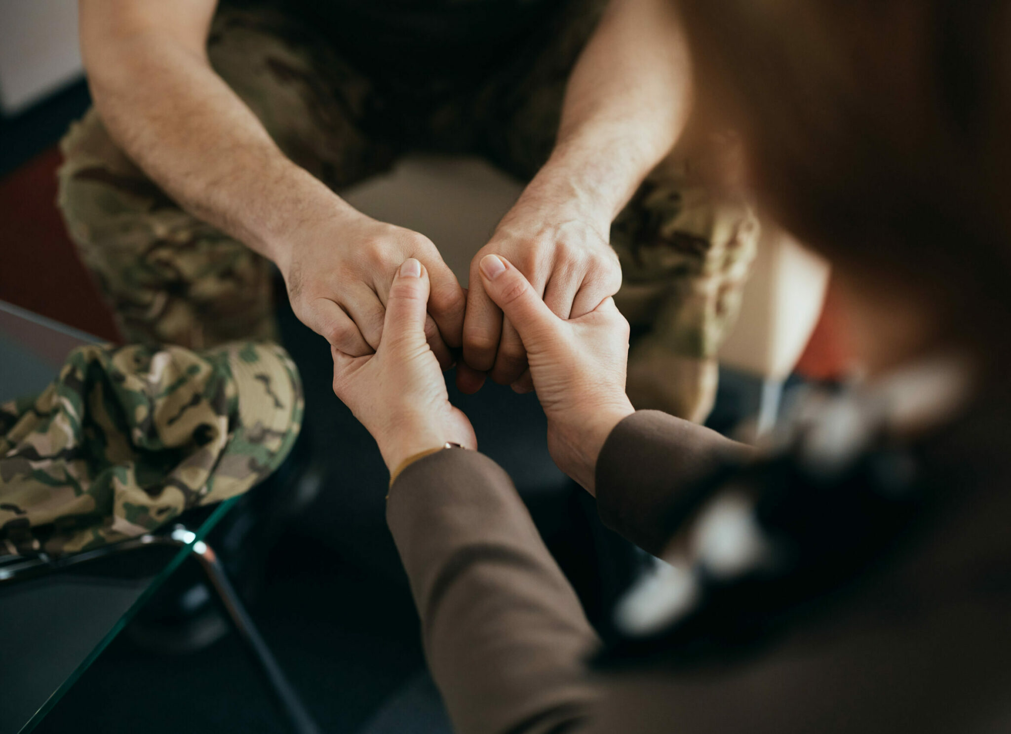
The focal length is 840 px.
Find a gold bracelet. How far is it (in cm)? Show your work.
Position in the image: (416, 458)
Endpoints: (389, 478), (451, 441)
Size in the image = √((451 − 389)² + (478 − 441)²) = 72 px
Real size ≈ 5.8 cm
Distance = focal length × real size ÷ size in the image = 840 × 5.8 ÷ 72 = 67.7 cm
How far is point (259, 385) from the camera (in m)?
0.972
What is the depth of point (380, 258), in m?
0.832
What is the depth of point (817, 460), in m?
0.527
